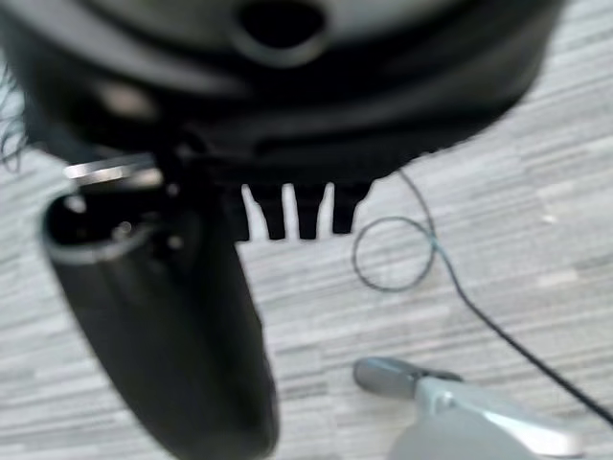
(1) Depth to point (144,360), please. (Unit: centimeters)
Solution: Somewhere near 6.8 centimeters.
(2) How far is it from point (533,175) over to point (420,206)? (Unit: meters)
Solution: Estimated: 0.217 meters.
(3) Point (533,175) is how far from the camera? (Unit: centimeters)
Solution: It's about 57.2 centimeters away.
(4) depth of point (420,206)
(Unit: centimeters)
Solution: Roughly 62.0 centimeters from the viewpoint.
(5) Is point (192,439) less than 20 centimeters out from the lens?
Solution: Yes.
